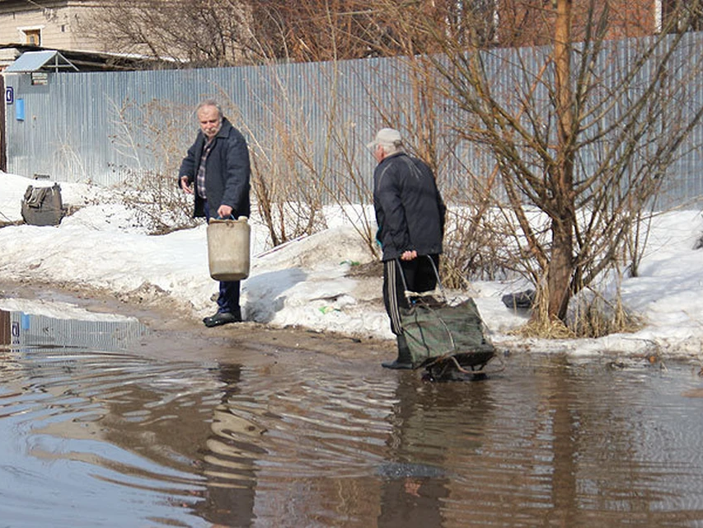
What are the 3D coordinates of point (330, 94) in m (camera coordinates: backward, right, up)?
(-18.22, -0.34, 2.71)

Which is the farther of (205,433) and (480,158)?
(480,158)

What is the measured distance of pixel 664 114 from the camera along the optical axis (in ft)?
29.3

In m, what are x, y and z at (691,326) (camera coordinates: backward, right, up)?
(-9.16, 2.74, -0.50)

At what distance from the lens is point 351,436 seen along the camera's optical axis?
6301mm

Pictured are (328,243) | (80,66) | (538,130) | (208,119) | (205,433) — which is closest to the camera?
(205,433)

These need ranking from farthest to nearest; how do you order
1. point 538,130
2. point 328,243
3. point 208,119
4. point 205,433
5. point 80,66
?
point 80,66
point 328,243
point 208,119
point 538,130
point 205,433

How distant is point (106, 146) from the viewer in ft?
77.3

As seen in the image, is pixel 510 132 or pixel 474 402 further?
pixel 510 132

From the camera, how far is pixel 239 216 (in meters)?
10.4

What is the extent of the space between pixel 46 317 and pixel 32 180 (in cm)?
1334

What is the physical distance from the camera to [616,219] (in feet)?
30.9

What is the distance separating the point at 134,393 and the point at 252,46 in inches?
697

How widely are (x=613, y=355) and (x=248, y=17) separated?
17.2 meters

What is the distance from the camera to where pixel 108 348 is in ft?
30.5

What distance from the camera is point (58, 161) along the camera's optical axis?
81.0 ft

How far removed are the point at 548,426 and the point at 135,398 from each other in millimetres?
2604

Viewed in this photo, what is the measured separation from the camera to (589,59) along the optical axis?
8.57 m

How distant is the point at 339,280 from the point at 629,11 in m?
3.79

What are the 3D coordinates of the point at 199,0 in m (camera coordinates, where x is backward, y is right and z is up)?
(-26.35, -3.54, 6.11)

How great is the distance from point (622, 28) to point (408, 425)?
4.73 m

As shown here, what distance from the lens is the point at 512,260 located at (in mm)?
10197

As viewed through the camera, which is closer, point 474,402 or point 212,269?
point 474,402
